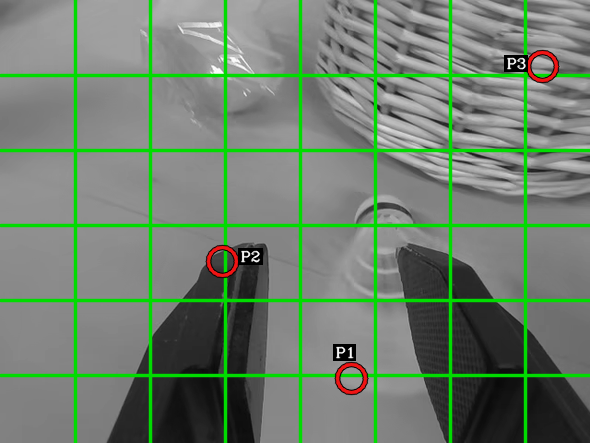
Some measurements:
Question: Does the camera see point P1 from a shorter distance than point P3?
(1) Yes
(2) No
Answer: (1)

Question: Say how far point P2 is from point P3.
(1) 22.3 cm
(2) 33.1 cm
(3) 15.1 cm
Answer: (3)

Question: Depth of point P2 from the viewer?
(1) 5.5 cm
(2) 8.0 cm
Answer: (2)

